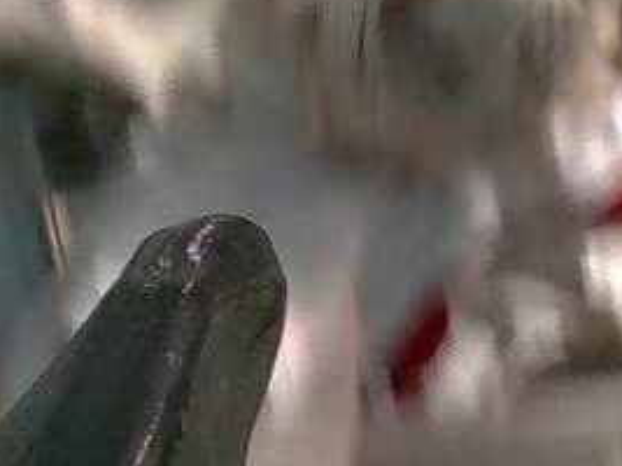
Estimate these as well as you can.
<question>How far back from the lens is the spot at pixel (506, 332)? Give it in mm.</question>
<answer>324mm</answer>
<question>Is the spot at pixel (490, 161) more distant from the camera than 150mm? Yes or no?</question>
<answer>Yes</answer>
<question>Where along the depth axis is the spot at pixel (371, 182), counting from the camera? Give it in mm.</question>
<answer>330mm</answer>
<question>how far past the spot at pixel (194, 380) is the spot at pixel (618, 122), depth-wise
Give it in mm.</question>
<answer>254mm</answer>
<question>Compute the depth of the spot at pixel (483, 40) in camera coordinates. Give it in mm.</question>
<answer>322mm</answer>
<question>What's the distance to the spot at pixel (490, 411) from the camera position? Give it in mm.</question>
<answer>294mm</answer>
<question>Calculate the distance from the spot at pixel (506, 332) to the spot at pixel (194, 380). Give it in mm.</question>
<answer>264mm</answer>
